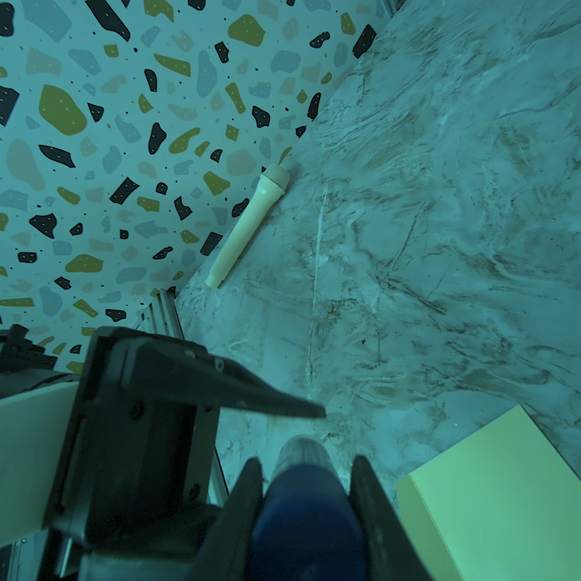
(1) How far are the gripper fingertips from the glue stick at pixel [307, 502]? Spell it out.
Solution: three centimetres
